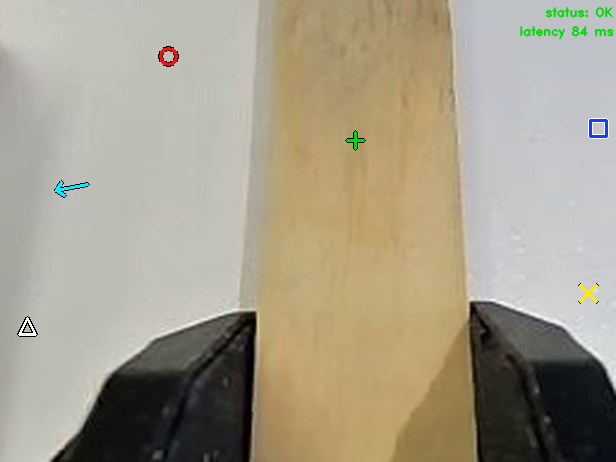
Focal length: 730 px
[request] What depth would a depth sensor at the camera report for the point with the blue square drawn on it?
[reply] Approximately 12.6 cm.
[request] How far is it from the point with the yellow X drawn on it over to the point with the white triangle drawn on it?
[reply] Around 8.7 cm, point to point.
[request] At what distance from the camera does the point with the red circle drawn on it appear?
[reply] 13.0 cm, roughly.
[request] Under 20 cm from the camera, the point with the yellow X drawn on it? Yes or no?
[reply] yes
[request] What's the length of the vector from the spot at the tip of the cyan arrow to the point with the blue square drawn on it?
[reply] ~9.2 cm
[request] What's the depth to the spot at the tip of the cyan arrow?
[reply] I'd say 12.0 cm.
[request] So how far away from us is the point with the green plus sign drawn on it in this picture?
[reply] 10.8 cm.
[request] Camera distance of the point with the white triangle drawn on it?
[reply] 11.0 cm or so.
